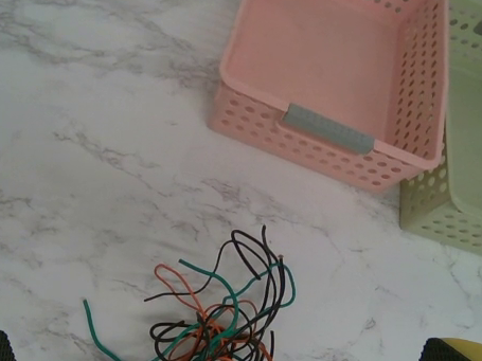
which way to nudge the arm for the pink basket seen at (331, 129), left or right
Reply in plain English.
Looks like right.
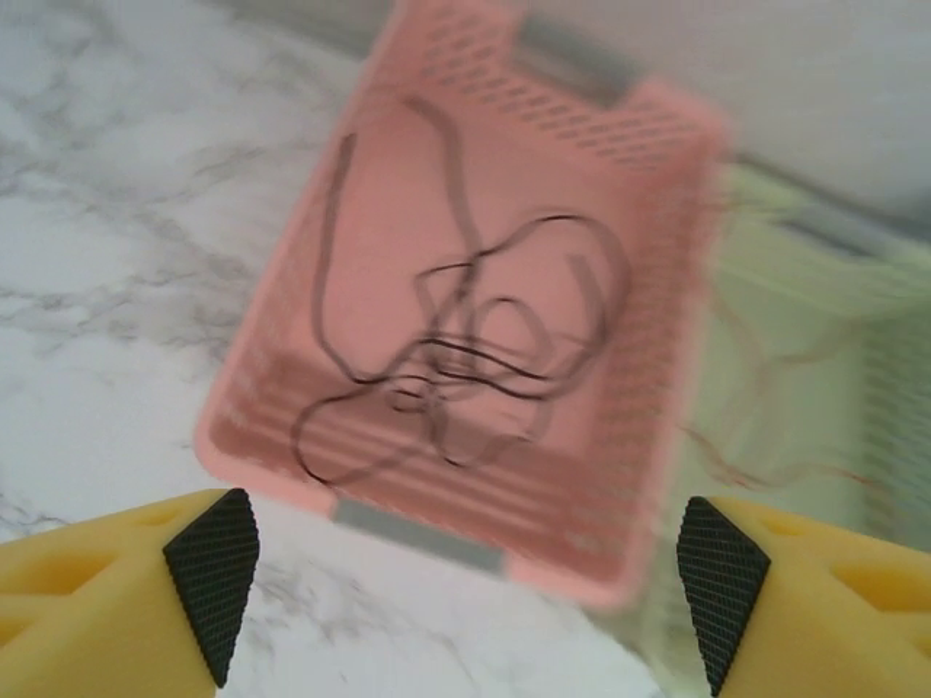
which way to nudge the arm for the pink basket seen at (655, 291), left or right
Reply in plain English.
Looks like right.
